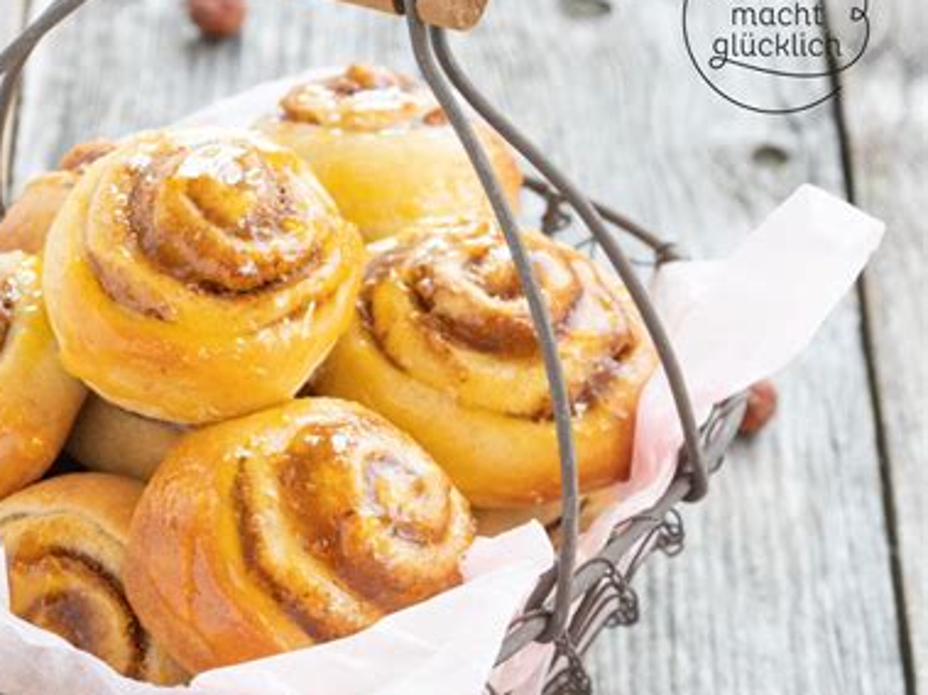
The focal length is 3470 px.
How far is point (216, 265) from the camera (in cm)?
66.3
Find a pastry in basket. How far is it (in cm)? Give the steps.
Pixel: (290, 532)
Opposite edges: (126, 576), (456, 490)
Size in the image = sqrt((456 - 126)**2 + (576 - 490)**2) = 341 px
Actual size ~ 6.5 cm
Depth = focal length * actual size / size in the image = 3470 * 6.5 / 341 = 66.1 cm
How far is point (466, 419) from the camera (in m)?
0.689
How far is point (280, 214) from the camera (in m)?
0.673
